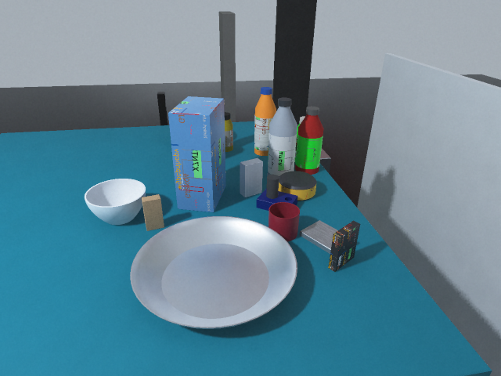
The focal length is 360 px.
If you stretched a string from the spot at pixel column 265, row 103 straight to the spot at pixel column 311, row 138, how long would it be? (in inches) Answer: 7
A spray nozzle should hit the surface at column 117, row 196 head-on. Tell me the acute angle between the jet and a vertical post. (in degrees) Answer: 61
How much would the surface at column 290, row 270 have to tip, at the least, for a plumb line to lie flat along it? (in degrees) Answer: 47
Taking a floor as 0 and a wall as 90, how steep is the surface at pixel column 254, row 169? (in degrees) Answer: 90
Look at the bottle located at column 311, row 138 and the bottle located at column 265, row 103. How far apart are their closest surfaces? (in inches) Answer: 4
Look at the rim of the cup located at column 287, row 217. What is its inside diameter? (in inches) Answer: 2
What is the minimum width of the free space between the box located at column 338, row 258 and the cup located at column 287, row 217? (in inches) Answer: 4
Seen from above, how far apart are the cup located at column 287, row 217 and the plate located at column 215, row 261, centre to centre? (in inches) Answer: 7
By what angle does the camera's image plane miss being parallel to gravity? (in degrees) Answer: 29
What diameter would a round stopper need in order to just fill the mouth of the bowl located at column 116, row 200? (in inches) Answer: 4
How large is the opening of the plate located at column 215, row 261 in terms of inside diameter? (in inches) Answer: 10
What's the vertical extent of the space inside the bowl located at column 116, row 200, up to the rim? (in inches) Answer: 2
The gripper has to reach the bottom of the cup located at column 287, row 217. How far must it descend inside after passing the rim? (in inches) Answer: 2
